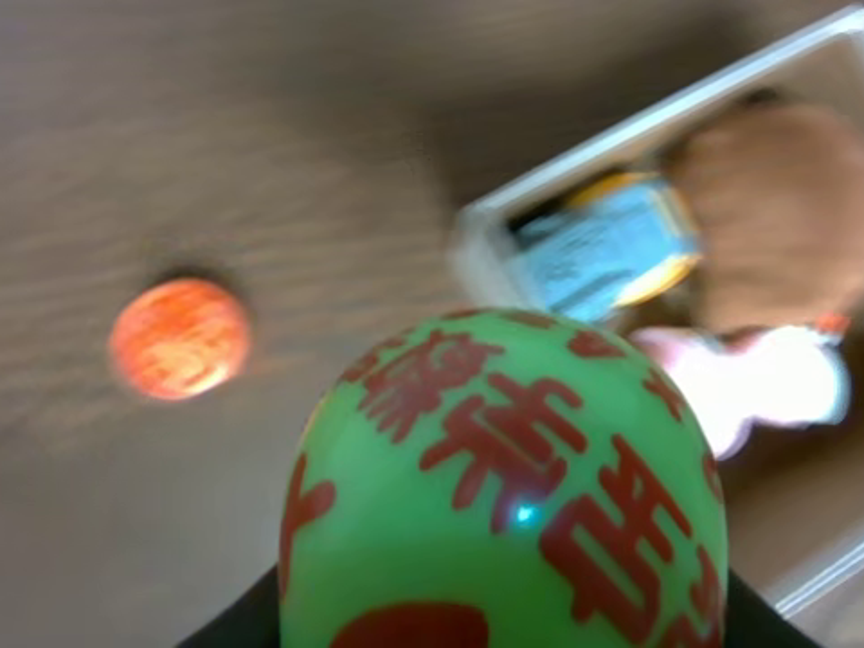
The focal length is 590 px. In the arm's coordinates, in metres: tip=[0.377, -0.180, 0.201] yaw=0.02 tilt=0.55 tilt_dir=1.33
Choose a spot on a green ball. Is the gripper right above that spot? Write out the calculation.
Green ball: pixel (506, 510)
Going straight down, the gripper lands at: (484, 531)
Error right in the image ≈ -0.005 m, ignoring height (the point only appears right of the landing spot because of the viewpoint)
Error up in the image ≈ 0.014 m
Image right, in the arm's axes = (cos(yaw), sin(yaw)) = (cos(0.02), sin(0.02)) = (1.000, 0.020)
Image up, in the arm's axes = (-sin(yaw), cos(yaw)) = (-0.020, 1.000)
Move = error right × image right + error up × image up = -0.005 × (1.000, 0.020) + 0.014 × (-0.020, 1.000) = (-0.005, 0.014) m
Target = tip + move = (0.377, -0.180) + (-0.005, 0.014) = (0.372, -0.166) m
Length of the move = √((-0.005)² + 0.014²) = 0.015 m
Lined up (within 0.02 m)? 0.015 < 0.02, so yes
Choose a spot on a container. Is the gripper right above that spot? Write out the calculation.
Container: pixel (837, 488)
Going straight down, the gripper lands at: (484, 531)
Error right in the image ≈ 0.176 m
Error up in the image ≈ -0.026 m, ignoring height (the point only appears above the landing spot because of the viewpoint)
Image right, in the arm's axes = (cos(yaw), sin(yaw)) = (cos(0.02), sin(0.02)) = (1.000, 0.020)
Image up, in the arm's axes = (-sin(yaw), cos(yaw)) = (-0.020, 1.000)
Move = error right × image right + error up × image up = 0.176 × (1.000, 0.020) + (-0.026) × (-0.020, 1.000) = (0.177, -0.022) m
Target = tip + move = (0.377, -0.180) + (0.177, -0.022) = (0.554, -0.202) m
Length of the move = √(0.177² + (-0.022)²) = 0.178 m
Lined up (within 0.02 m)? 0.178 ≥ 0.02, so no
